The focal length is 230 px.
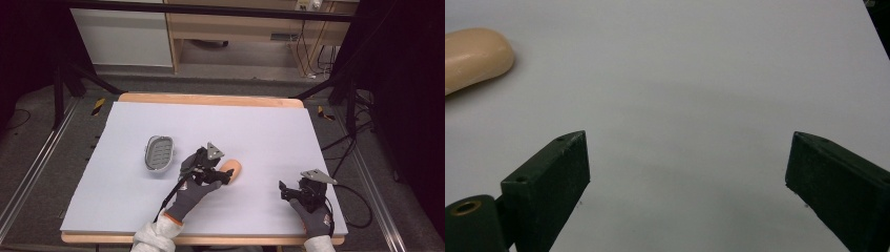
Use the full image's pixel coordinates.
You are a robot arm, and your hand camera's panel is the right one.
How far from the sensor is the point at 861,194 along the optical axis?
6.1 centimetres

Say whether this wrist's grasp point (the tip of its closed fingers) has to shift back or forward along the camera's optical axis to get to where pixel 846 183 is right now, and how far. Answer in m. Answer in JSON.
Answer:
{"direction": "back", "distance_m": 0.048}

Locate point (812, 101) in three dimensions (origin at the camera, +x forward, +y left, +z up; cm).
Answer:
(16.0, -10.3, 1.7)

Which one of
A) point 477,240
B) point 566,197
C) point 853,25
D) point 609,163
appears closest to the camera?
point 477,240

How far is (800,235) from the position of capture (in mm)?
113

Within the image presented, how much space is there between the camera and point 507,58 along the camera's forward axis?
0.565 feet

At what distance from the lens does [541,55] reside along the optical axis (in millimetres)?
193

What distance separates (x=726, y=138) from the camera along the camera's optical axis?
145 mm

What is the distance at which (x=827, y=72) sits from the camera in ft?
0.576

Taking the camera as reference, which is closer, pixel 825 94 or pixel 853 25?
pixel 825 94

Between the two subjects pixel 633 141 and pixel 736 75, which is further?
pixel 736 75

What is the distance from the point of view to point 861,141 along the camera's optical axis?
141 mm

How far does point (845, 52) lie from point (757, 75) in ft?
0.277

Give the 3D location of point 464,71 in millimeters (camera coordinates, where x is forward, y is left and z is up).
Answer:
(156, 139, 37)

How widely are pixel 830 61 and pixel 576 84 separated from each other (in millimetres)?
202

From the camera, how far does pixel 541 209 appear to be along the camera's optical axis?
2.41 inches

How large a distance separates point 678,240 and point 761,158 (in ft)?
0.220

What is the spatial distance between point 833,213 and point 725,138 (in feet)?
0.258

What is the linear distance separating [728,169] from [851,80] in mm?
126

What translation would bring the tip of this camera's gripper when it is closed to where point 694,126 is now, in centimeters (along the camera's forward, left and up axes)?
(3.8, -0.9, 0.6)

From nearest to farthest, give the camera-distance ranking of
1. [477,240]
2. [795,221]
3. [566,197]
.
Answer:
1. [477,240]
2. [566,197]
3. [795,221]

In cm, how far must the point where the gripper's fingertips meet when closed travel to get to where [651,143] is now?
3.7

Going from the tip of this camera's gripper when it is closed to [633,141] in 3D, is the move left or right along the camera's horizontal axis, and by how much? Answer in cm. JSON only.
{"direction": "left", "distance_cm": 3.0}

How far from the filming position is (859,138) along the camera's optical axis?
14.3 cm

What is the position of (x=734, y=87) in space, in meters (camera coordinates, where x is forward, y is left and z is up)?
(0.169, -0.050, 0.028)

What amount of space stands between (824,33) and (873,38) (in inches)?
1.57

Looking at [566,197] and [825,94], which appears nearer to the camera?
[566,197]
